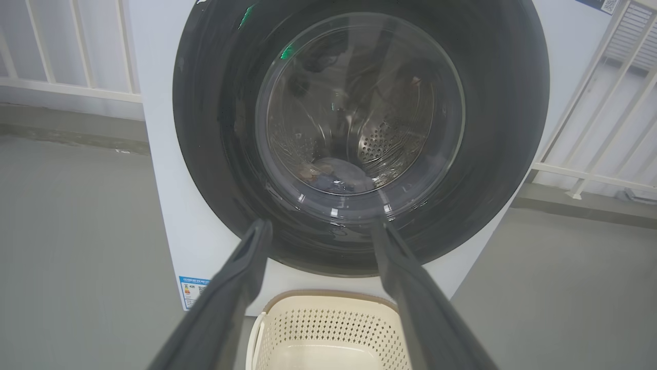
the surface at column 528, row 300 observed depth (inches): 27.5
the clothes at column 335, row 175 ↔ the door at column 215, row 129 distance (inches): 7.5
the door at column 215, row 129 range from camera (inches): 12.1
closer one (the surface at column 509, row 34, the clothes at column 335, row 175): surface at column 509, row 34
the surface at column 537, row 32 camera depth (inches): 9.8
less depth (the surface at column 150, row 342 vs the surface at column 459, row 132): surface at column 459, row 132
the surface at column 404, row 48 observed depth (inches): 12.0
